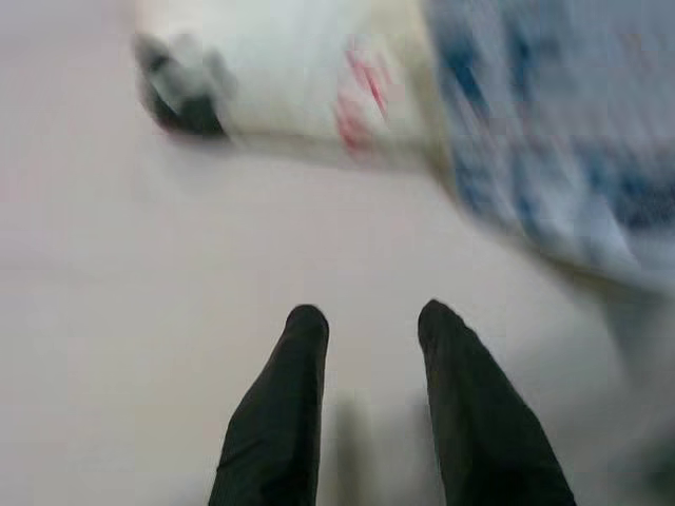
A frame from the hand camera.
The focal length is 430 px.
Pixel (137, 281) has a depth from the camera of 26 centimetres.
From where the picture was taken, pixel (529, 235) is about 22 centimetres away.
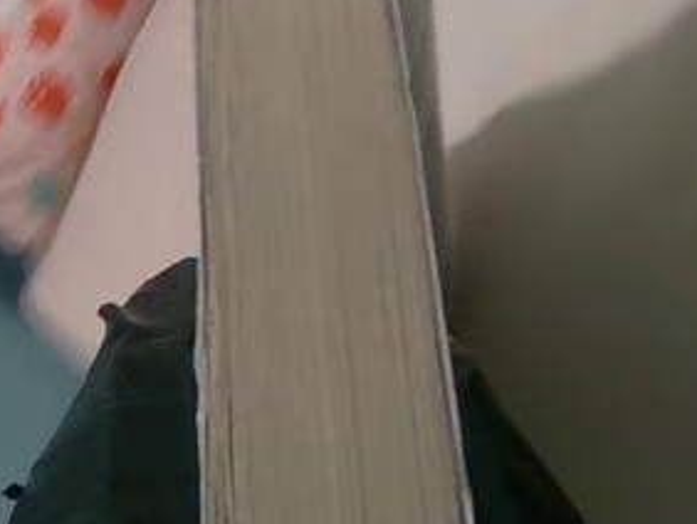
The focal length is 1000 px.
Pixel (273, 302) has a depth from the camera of 7 centimetres.
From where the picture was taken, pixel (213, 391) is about 7 centimetres away.
